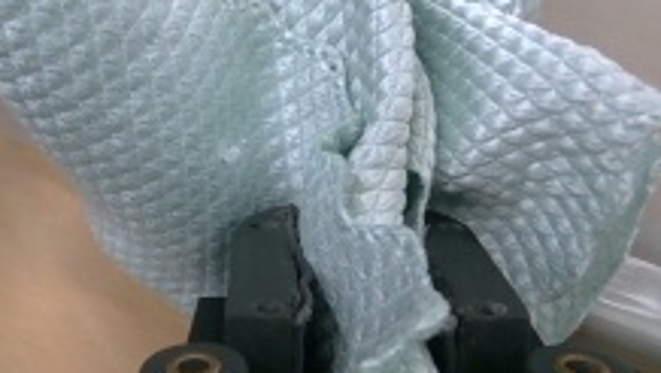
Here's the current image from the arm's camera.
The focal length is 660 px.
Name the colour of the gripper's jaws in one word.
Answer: Black
What's the camera's distance to the point at (219, 104) (centimeters)?
Answer: 8.6 cm
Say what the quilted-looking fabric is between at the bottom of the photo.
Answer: the gripper's jaws
Need depth of the point at (322, 89) from the camera. Give it in centimeters.
Answer: 8.9 cm
Looking at this photo, what's the depth of the point at (292, 256) (centimeters)?
Answer: 8.6 cm
What is the depth value of the cloth located at (368, 125) (centimeters)?
Answer: 8.6 cm
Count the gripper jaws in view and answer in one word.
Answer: Two
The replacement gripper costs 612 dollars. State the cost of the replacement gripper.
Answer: 612 dollars
